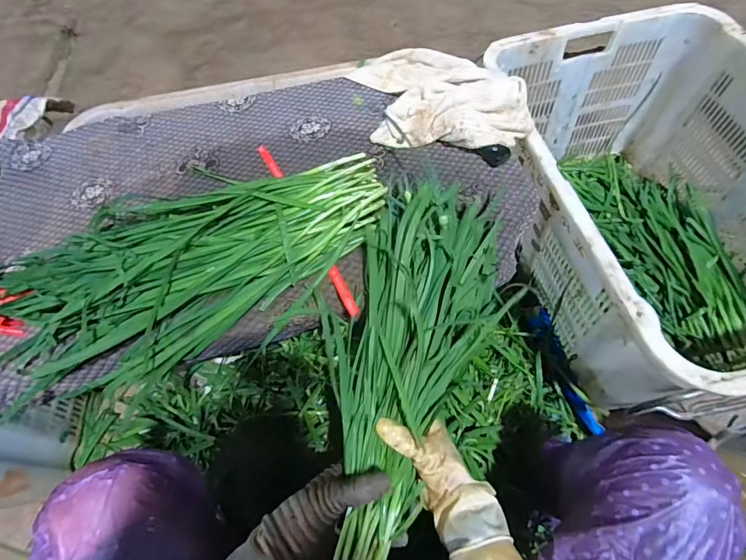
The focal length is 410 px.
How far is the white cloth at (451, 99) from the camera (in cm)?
66.2
